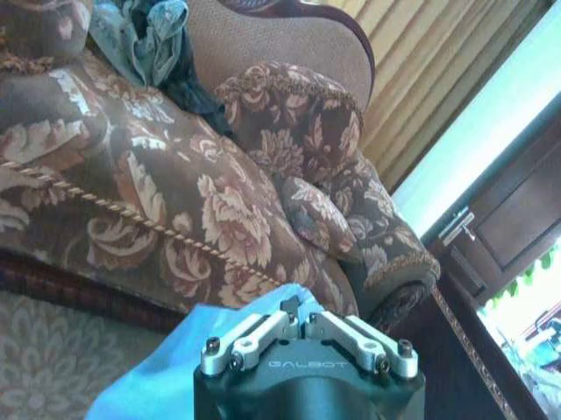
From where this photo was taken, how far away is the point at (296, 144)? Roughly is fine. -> Depth: 1.4 m.
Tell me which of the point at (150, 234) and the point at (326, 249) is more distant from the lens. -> The point at (326, 249) is the more distant one.
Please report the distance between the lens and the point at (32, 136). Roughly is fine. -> Somewhere near 0.5 m.
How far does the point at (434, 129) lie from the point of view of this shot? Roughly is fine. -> The depth is 2.9 m.
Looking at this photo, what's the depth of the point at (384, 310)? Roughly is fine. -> Estimated at 1.2 m.
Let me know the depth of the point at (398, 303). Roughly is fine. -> About 1.2 m from the camera.
